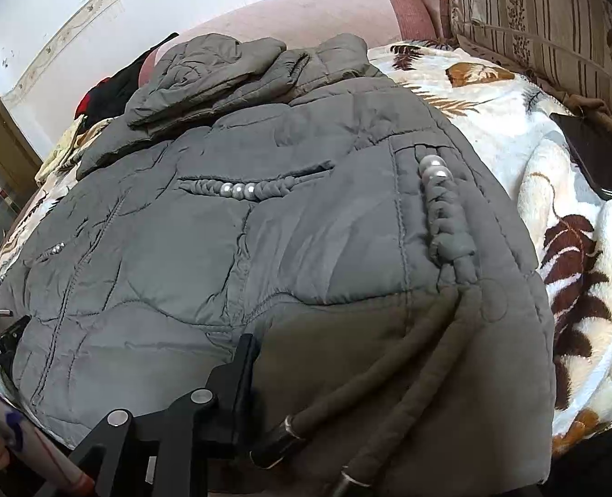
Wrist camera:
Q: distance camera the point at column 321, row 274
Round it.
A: 10 cm
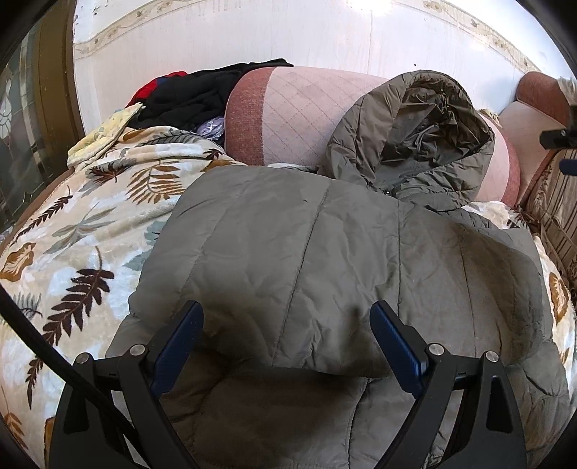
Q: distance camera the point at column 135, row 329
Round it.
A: 14 cm
